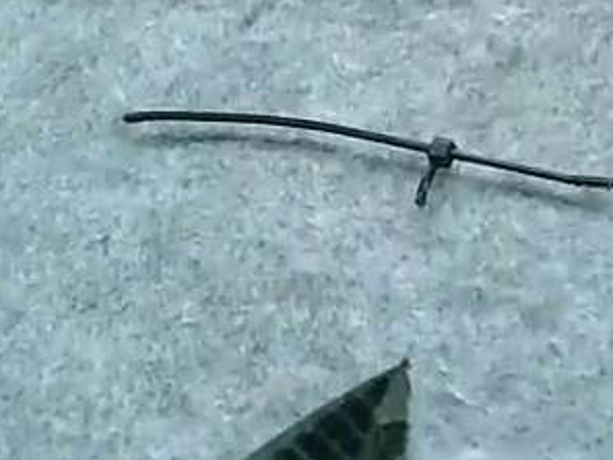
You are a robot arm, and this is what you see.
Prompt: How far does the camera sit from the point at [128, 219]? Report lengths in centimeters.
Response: 21.2

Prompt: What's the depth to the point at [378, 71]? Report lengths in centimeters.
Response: 19.9

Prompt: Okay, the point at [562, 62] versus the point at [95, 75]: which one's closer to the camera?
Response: point at [562, 62]

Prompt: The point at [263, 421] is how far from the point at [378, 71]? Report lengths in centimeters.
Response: 7.7

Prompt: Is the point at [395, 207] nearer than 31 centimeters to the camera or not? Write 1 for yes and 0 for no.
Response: 1

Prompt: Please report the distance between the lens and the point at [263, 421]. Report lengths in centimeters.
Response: 18.1

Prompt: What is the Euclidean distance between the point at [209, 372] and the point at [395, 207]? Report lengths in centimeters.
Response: 5.0

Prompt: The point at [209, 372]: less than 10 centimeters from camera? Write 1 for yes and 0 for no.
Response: 0

